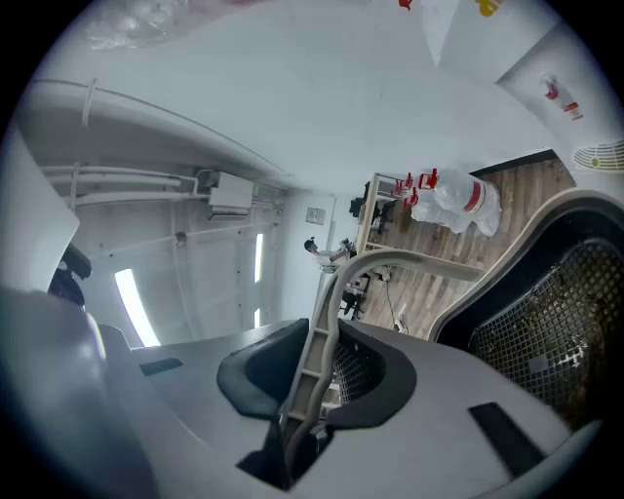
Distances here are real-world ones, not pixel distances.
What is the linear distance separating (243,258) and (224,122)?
3080 mm

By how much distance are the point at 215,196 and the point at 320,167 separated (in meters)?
1.60

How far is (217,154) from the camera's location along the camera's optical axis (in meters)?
1.68

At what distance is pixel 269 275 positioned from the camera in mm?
4400

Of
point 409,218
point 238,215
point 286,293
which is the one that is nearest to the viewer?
point 409,218

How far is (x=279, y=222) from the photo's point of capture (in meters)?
4.23

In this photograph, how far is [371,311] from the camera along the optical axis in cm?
308.7

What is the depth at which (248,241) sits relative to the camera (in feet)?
11.18

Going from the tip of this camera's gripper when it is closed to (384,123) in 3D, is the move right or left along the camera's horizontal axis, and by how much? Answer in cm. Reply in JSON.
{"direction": "right", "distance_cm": 37.1}

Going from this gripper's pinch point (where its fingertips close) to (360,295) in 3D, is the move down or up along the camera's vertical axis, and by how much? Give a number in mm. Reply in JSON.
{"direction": "down", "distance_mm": 1294}

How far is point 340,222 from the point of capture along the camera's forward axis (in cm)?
390.8

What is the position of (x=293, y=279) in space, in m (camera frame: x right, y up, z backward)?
(-0.690, -1.004, -4.394)

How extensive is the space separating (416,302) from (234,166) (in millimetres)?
3612

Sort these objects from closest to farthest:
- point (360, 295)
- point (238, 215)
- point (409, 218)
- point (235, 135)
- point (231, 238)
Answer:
1. point (235, 135)
2. point (409, 218)
3. point (238, 215)
4. point (231, 238)
5. point (360, 295)

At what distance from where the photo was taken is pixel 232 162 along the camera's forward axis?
2.10 metres

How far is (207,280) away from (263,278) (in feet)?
5.69

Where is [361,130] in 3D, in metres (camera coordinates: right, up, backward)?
(0.273, 0.713, -0.749)

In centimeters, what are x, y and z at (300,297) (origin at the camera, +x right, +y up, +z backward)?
(-49.4, -160.3, -443.3)

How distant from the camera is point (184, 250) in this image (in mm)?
2071

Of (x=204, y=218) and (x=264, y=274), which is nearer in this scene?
(x=204, y=218)

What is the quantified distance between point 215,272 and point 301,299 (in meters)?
2.61

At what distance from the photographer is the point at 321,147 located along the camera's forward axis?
1.15m

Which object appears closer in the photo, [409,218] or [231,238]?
[409,218]

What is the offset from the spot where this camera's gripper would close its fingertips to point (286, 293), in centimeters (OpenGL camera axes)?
(-96.6, -146.8, -442.8)

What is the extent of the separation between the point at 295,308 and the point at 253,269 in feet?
6.42

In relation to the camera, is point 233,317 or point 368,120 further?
point 233,317

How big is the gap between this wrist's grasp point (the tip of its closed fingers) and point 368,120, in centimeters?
94.8
